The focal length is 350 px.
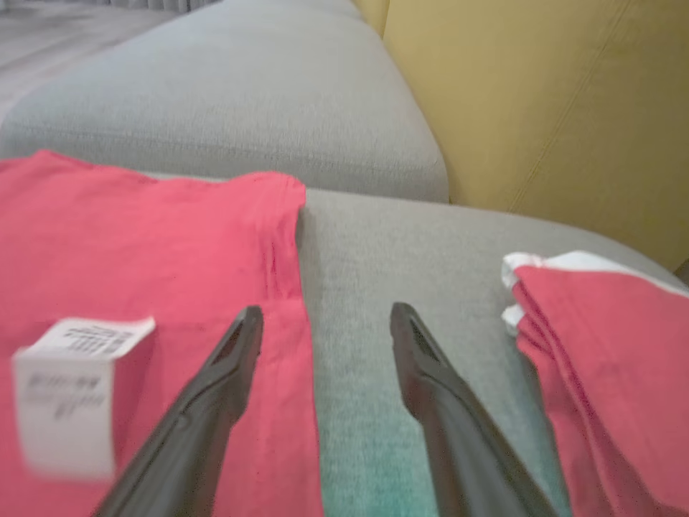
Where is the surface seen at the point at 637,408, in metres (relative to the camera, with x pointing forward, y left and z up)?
(0.110, -0.092, -0.047)

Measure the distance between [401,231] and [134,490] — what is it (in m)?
0.208

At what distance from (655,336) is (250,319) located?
149mm

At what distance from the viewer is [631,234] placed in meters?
0.439

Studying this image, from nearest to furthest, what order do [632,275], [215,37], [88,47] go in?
1. [632,275]
2. [215,37]
3. [88,47]

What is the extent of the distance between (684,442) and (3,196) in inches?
12.17

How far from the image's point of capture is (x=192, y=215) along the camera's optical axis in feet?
0.669

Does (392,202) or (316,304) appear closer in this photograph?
(316,304)

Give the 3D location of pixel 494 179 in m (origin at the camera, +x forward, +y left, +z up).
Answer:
(0.451, -0.182, 0.096)

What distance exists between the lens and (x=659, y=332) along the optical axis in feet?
0.447

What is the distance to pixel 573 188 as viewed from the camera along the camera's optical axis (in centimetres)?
40.3

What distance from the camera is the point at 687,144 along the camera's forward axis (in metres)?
0.369

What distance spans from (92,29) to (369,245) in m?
2.838

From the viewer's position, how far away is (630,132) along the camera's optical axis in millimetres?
363

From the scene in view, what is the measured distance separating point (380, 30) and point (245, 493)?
1467mm

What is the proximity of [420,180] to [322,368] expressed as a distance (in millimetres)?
336

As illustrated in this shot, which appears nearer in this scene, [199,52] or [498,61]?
[498,61]

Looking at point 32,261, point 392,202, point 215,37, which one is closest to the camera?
point 32,261

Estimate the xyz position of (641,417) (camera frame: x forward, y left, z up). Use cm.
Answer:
(10.7, -9.1, -4.9)

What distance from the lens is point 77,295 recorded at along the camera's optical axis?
138 millimetres

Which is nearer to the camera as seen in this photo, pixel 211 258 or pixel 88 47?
pixel 211 258

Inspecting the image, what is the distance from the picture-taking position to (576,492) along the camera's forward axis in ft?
0.354

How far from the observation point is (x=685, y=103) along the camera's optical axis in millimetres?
343
